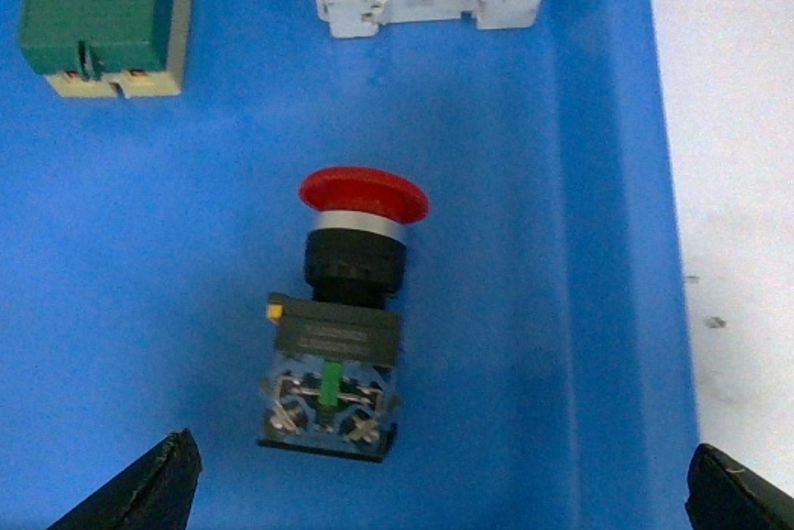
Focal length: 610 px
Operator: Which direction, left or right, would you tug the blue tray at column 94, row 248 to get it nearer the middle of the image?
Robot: right
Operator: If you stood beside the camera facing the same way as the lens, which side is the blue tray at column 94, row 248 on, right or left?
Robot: left
